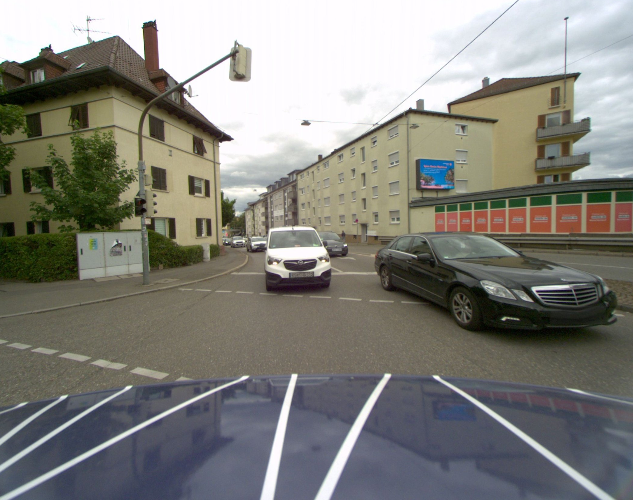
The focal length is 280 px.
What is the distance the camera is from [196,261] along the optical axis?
13.6 m

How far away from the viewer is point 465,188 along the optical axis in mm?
28747

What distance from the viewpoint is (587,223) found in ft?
52.2

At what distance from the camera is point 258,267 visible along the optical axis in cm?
1397

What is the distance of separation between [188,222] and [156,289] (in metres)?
10.4

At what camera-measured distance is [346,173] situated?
120 ft

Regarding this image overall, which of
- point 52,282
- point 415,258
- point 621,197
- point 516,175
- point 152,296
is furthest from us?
point 516,175

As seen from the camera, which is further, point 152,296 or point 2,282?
point 2,282

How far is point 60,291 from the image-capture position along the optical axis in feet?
26.3

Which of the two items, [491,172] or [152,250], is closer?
[152,250]

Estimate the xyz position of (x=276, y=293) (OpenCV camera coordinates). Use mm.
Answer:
(-1154, 1233, 7786)

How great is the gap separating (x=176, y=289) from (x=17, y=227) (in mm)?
14174

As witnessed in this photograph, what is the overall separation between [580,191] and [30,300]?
2413 cm

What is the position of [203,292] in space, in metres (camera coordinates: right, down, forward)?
(-3.46, 1.28, 8.19)

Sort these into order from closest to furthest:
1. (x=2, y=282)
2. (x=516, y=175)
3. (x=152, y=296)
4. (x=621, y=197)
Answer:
1. (x=152, y=296)
2. (x=2, y=282)
3. (x=621, y=197)
4. (x=516, y=175)

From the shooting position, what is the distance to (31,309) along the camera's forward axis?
641cm

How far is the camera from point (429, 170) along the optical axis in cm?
2597

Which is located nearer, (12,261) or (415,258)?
(415,258)

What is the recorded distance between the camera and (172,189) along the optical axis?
52.9 ft

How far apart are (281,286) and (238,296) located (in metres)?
1.51

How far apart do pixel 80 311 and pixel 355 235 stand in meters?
31.8

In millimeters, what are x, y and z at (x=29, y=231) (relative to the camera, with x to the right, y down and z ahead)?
(-16017, -993, 14095)

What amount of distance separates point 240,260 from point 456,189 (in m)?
22.6
